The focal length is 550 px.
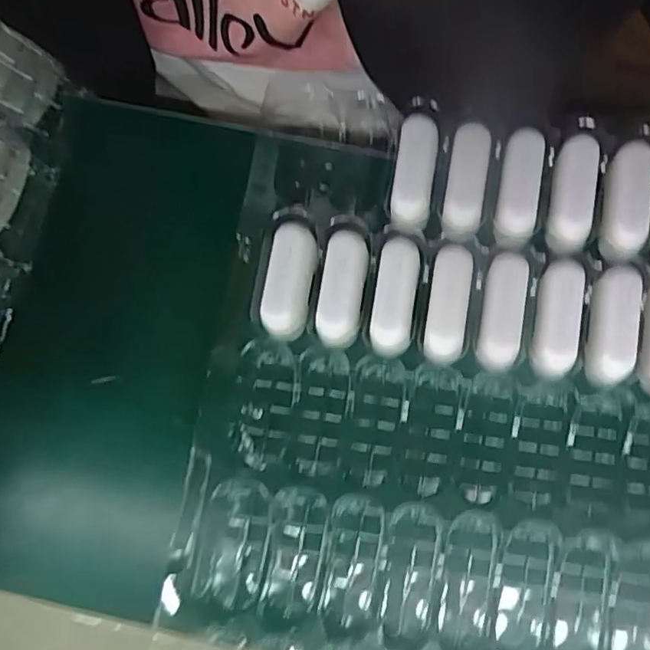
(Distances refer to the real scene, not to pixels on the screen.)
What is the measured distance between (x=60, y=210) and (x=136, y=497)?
0.183 m

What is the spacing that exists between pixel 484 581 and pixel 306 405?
141 millimetres

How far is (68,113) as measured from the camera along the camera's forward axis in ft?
1.238

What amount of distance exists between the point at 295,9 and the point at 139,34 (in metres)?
0.102

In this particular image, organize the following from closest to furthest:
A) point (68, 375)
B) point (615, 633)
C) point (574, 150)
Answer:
point (615, 633)
point (574, 150)
point (68, 375)

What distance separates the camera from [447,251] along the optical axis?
0.309 metres

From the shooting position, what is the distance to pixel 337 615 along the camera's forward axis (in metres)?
0.295

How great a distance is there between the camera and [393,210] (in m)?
0.324

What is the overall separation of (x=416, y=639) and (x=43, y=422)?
25.6 centimetres

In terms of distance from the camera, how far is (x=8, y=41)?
1.141 ft

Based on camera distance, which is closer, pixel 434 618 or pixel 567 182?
pixel 434 618

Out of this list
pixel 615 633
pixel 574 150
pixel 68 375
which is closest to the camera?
pixel 615 633

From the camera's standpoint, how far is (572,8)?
0.278 meters

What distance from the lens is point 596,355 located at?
0.284m

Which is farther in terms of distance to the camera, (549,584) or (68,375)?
(68,375)

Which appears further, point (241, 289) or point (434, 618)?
point (241, 289)

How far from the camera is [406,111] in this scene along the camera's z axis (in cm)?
32.9

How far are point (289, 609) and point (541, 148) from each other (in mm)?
295

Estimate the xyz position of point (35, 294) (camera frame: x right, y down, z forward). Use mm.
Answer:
(-170, -16, 367)

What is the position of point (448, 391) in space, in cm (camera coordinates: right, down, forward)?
(7.3, 3.9, 31.1)

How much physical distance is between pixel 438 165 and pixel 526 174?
0.053 meters

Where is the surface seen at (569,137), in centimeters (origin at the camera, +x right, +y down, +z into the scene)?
(14.1, -10.6, 31.1)

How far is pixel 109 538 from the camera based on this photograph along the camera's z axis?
0.348 meters
